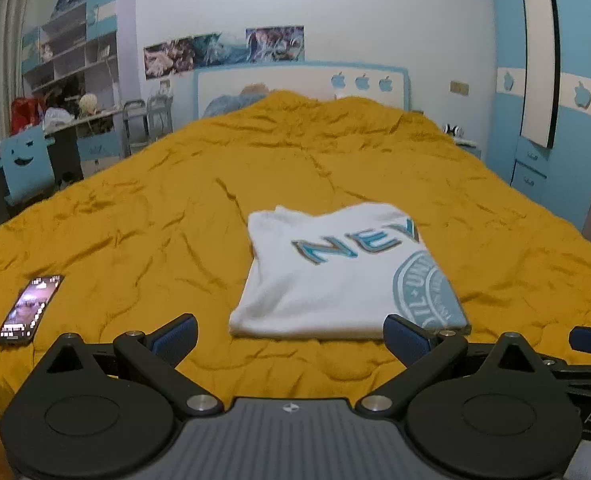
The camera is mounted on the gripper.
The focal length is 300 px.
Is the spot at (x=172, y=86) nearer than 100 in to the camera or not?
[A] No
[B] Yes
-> [B] Yes
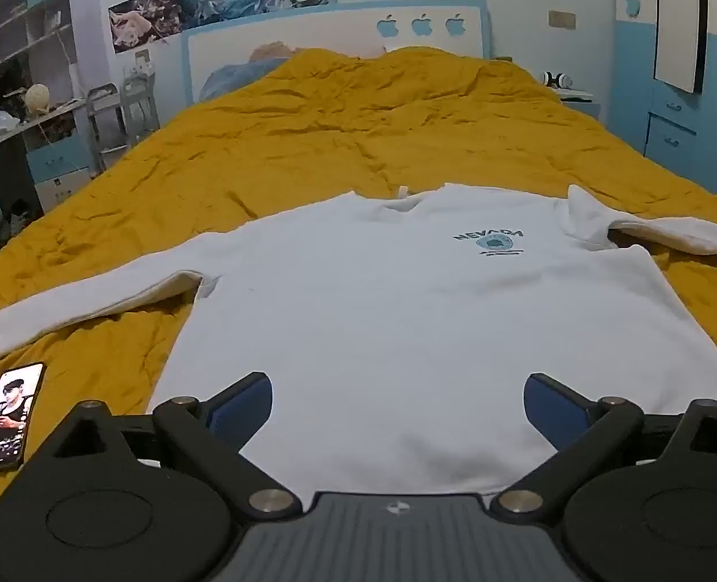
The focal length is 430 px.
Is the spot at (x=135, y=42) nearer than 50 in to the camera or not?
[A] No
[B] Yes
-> [A] No
